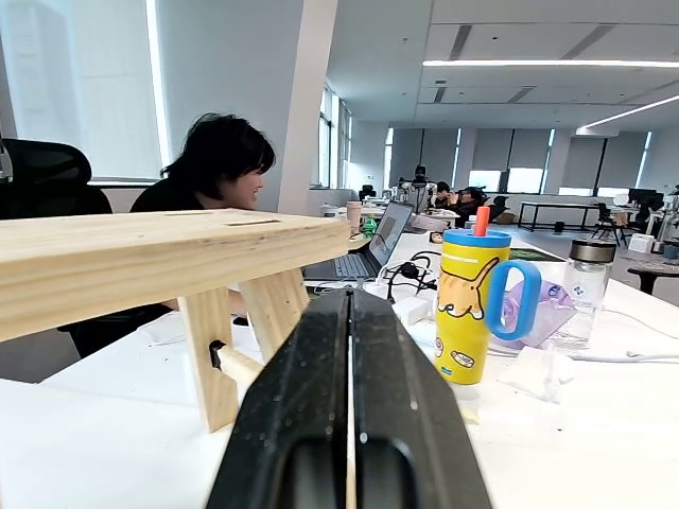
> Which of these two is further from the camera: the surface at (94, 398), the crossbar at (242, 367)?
The surface at (94, 398)
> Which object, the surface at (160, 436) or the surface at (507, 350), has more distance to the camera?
The surface at (507, 350)
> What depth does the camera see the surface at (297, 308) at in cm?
About 21.1 cm
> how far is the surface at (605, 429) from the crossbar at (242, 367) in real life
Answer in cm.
About 40.6 cm
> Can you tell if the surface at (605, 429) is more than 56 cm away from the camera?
Nope
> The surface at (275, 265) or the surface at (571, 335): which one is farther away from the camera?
The surface at (571, 335)
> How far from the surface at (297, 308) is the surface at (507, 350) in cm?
About 46.6 cm
